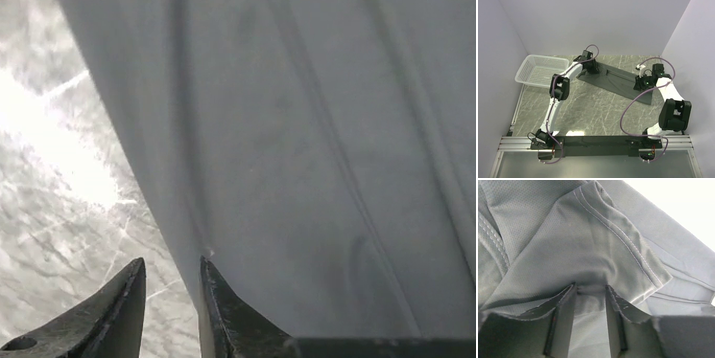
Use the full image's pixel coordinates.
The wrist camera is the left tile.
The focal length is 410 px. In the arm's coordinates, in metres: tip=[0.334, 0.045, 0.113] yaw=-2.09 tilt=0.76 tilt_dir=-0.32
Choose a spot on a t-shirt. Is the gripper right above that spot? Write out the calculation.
T-shirt: at (312, 127)
Spot straight below the gripper: (209, 227)
Offset right in the picture: about 0.058 m
Offset up in the picture: about 0.058 m
Picture right, in the arm's axes = (cos(yaw), sin(yaw)) = (cos(-2.09), sin(-2.09)) = (-0.496, -0.868)
Picture up, in the arm's axes = (-sin(yaw), cos(yaw)) = (0.868, -0.496)
Move = offset right * picture right + offset up * picture up = 0.058 * (-0.496, -0.868) + 0.058 * (0.868, -0.496) = (0.022, -0.079) m
Target = tip + move = (0.334, 0.045) + (0.022, -0.079) = (0.356, -0.034) m
Length of the move = sqrt(0.022^2 + (-0.079)^2) = 0.082 m
Lined up (within 0.02 m)? 0.082 >= 0.02, so no
